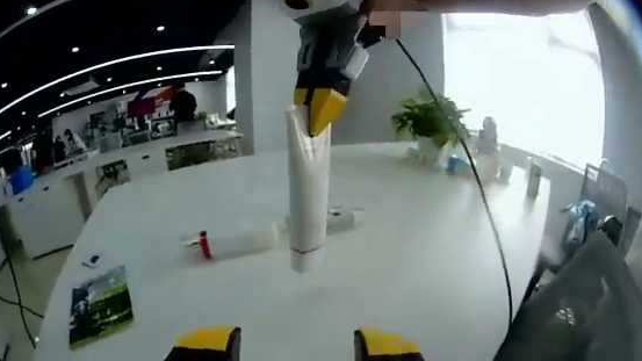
If the potted plant at x=433, y=123 got shoved away from the long white squeeze tube at x=309, y=152, would it move to the right from the camera's view?
Answer:
Yes.
Scanning the photo from its left edge to its right, does the centre come after or before the potted plant at x=433, y=123?
Answer:
Before.
